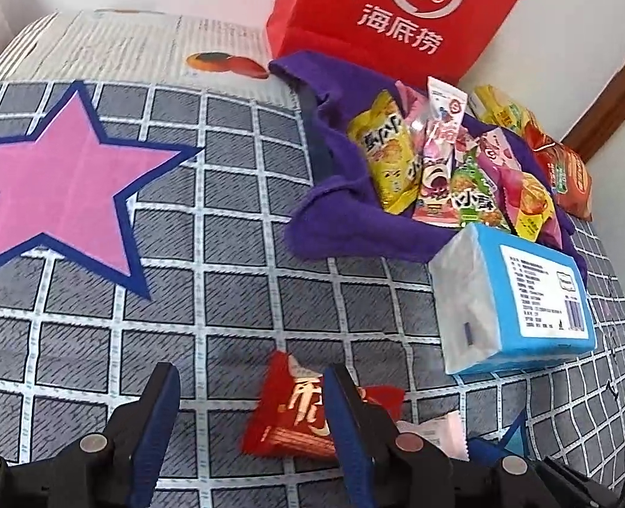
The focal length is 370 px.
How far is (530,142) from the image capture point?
1.496 ft

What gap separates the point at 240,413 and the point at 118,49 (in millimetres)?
341

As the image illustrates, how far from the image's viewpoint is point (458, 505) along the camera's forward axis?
65mm

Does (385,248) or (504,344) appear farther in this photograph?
(385,248)

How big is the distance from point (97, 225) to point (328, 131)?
6.21 inches

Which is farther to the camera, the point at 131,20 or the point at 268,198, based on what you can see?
the point at 131,20

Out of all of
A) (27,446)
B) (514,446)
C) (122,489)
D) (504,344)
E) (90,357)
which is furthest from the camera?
(514,446)

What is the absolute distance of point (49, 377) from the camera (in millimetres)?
133

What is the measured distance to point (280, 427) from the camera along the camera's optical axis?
0.160 m

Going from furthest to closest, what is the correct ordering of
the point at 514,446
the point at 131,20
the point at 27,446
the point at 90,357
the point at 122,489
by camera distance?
the point at 131,20 → the point at 514,446 → the point at 90,357 → the point at 27,446 → the point at 122,489

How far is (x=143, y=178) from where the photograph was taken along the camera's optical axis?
0.215 m

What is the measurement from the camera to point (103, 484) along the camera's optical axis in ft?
0.187

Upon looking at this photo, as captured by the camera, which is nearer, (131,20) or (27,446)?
(27,446)

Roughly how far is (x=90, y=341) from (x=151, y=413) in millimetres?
96

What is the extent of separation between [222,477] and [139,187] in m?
0.174

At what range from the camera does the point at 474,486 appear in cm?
6.7

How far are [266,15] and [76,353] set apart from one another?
0.439m

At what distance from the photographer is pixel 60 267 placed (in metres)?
0.164

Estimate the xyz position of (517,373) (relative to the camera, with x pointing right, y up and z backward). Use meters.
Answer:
(0.172, -0.092, -0.258)

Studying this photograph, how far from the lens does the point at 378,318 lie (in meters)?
0.229

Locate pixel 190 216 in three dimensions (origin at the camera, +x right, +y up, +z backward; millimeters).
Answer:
(-73, 23, -214)

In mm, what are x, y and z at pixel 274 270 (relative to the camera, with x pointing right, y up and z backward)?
(-23, -10, -217)

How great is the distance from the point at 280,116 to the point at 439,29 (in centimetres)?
21.3
